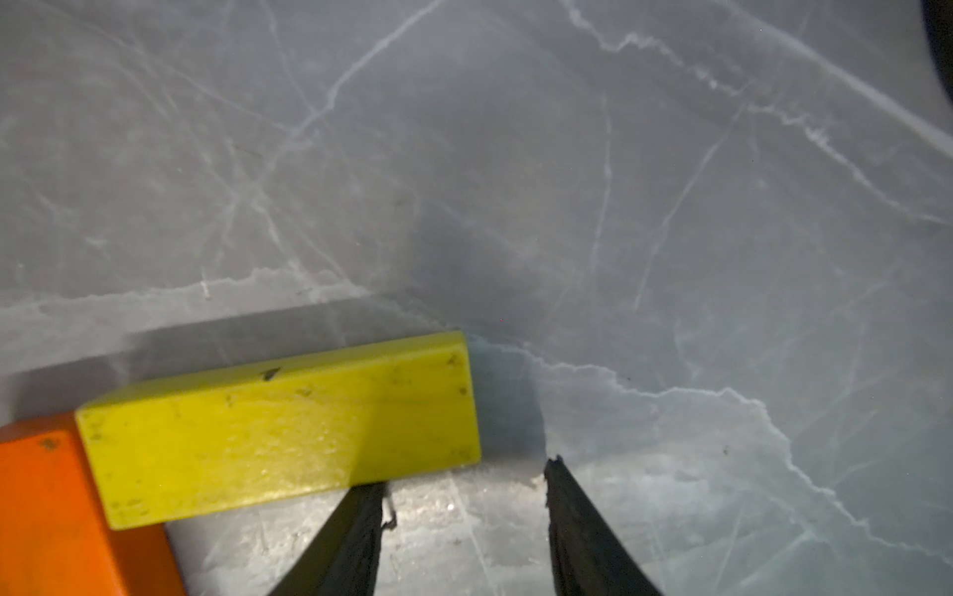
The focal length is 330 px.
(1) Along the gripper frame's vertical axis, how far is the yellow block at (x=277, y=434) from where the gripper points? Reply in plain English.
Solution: Shift 0.025 m up to line up.
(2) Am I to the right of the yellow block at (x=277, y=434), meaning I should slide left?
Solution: Yes
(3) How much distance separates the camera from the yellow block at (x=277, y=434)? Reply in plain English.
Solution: I'd say 0.079 m.
